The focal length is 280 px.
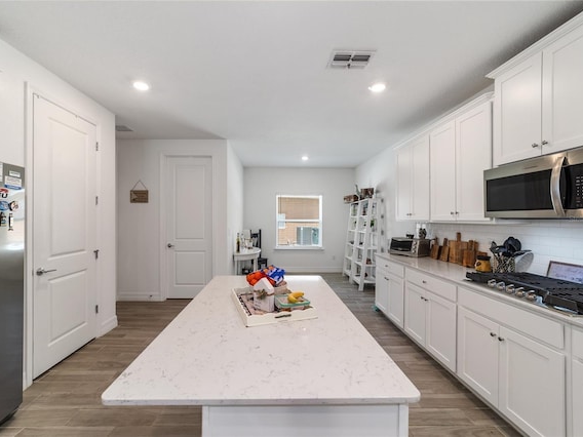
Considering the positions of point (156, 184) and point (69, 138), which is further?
point (156, 184)

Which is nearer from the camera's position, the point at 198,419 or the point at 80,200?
the point at 198,419

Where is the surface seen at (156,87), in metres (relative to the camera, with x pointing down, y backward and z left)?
(-1.24, -2.55, 1.28)

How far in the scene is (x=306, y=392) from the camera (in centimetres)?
81

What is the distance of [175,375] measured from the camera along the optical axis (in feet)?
2.85

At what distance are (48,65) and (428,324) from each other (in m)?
4.02

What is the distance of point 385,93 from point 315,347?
8.32ft

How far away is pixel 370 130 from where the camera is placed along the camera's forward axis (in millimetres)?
3939

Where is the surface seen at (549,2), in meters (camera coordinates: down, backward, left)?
(-1.22, -1.65, -1.46)

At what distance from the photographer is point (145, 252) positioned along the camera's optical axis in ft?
13.8

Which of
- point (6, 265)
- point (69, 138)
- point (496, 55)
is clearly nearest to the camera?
point (6, 265)

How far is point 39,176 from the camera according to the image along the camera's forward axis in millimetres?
2196

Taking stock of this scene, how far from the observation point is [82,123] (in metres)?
2.71

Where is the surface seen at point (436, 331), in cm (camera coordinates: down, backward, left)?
(100, -252, -128)

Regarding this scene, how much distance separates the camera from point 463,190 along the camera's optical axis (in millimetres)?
2617

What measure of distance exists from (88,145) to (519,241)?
417cm

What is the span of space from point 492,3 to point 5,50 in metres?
3.23

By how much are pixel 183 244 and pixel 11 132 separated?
8.58 feet

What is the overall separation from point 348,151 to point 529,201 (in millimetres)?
3465

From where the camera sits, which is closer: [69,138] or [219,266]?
[69,138]

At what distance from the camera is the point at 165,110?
10.0ft

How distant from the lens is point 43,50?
198cm

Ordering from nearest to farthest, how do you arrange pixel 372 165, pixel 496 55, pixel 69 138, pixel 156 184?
pixel 496 55 → pixel 69 138 → pixel 156 184 → pixel 372 165
